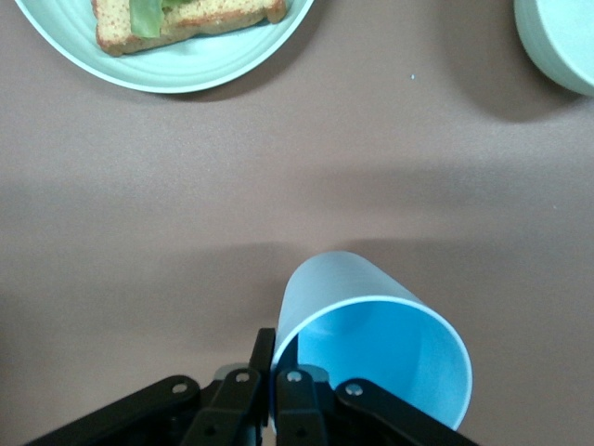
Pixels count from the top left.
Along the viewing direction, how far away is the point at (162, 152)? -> Approximately 248mm
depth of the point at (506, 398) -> Approximately 275mm
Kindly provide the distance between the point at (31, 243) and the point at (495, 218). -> Approximately 335mm
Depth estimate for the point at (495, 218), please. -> Approximately 252mm
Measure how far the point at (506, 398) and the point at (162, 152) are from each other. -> Approximately 315mm
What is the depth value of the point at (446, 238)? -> Approximately 255mm
